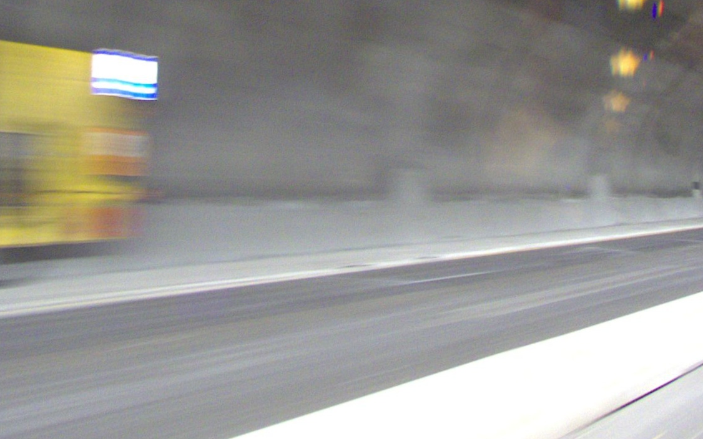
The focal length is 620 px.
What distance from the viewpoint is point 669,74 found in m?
21.6

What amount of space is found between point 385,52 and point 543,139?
296 inches

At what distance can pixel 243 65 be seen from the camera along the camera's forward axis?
34.8ft

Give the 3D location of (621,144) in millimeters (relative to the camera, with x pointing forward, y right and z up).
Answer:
(22133, 9336, 2514)

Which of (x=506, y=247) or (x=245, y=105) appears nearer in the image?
(x=245, y=105)

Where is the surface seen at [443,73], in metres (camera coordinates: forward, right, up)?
(14.16, 2.08, 3.22)

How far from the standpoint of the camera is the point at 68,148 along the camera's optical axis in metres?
8.12

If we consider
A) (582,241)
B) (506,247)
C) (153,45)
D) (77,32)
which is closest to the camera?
(77,32)

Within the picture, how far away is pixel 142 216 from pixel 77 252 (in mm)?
1174

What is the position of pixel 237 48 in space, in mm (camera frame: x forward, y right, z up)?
(10381, -1966, 2833)

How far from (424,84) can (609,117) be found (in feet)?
31.4

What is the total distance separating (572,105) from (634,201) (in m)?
6.02

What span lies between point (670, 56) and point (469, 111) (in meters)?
9.31

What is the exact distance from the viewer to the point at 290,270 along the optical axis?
392 inches

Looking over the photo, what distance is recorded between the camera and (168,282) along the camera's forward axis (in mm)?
8507

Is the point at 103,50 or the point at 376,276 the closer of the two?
the point at 103,50

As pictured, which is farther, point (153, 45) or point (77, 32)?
point (153, 45)

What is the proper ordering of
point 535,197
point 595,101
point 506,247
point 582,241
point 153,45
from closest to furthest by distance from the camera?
point 153,45, point 506,247, point 582,241, point 535,197, point 595,101

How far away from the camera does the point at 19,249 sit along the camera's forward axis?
27.2 feet

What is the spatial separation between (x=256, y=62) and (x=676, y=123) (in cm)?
2002

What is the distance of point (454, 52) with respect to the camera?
552 inches

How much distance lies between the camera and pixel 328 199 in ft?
40.9

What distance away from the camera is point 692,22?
1925 cm
